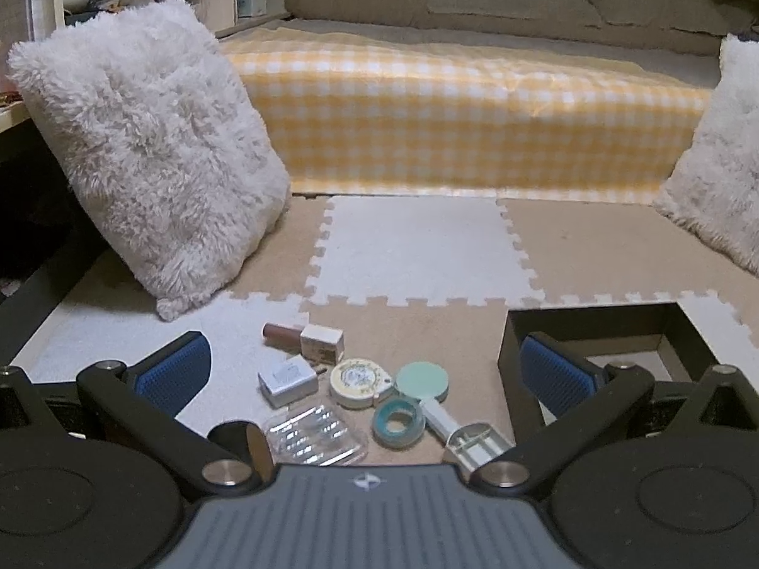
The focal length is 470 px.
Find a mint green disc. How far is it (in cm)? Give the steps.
Pixel: (421, 379)
Edge pixels: (395, 381), (448, 381)
Size in pixels = 448 − 395 = 53 px
Real size ≈ 4.9 cm
Distance from the camera = focal length × real size ÷ size in pixels = 470 × 4.9 ÷ 53 = 43.5 cm
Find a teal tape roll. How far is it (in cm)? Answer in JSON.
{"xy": [396, 413], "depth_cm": 39.7}
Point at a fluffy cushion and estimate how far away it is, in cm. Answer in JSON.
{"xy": [154, 132], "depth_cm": 46.7}
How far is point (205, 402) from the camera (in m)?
0.403
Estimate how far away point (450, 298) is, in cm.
55.1
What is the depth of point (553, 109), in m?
0.684
